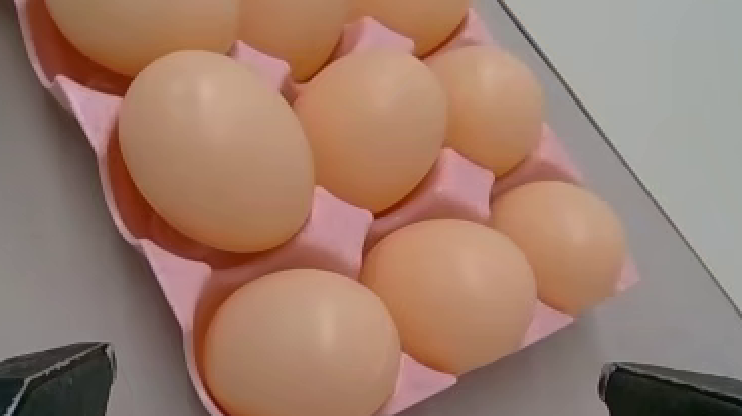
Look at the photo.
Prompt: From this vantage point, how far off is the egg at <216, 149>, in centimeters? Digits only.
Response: 17.2

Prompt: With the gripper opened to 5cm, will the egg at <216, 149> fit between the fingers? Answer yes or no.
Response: Yes.

